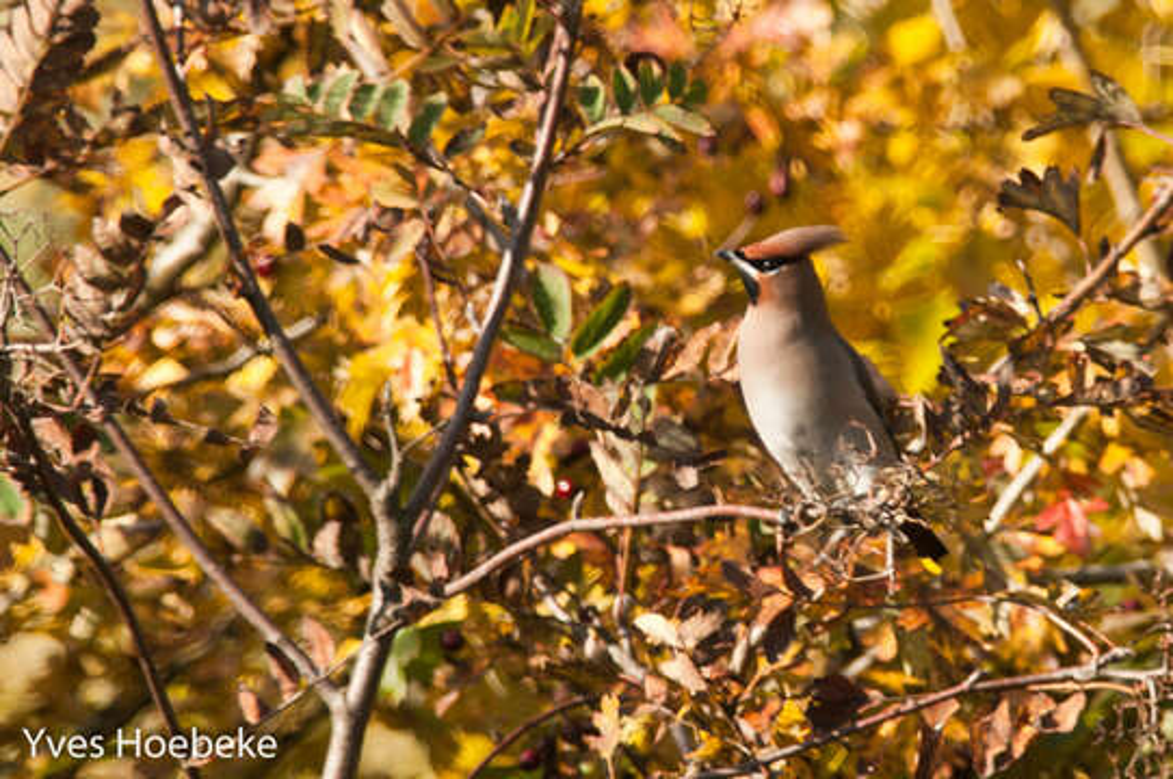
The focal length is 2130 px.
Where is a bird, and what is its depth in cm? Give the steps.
Location: (812, 377)
Endpoints: (756, 243), (920, 555)
Apparent size = sqrt((920 - 756)**2 + (555 - 243)**2) = 352 px
True size ~ 19.8 cm
Distance from the camera = focal length * true size / apparent size = 2130 * 19.8 / 352 = 119.8 cm
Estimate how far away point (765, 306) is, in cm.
122.4
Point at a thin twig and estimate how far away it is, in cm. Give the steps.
Location: (1033, 468)
Endpoints: (985, 531), (1083, 407)
Apparent size = sqrt((1083 - 985)**2 + (531 - 407)**2) = 158 px
True size ~ 8.3 cm
Distance from the camera = focal length * true size / apparent size = 2130 * 8.3 / 158 = 111.9 cm
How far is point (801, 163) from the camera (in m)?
1.284
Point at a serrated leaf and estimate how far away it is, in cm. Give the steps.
Location: (1087, 107)
Endpoints: (1022, 135), (1130, 98)
Apparent size = sqrt((1130 - 1022)**2 + (135 - 98)**2) = 114 px
True size ~ 4.9 cm
Distance from the camera = focal length * true size / apparent size = 2130 * 4.9 / 114 = 91.6 cm
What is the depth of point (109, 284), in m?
0.878
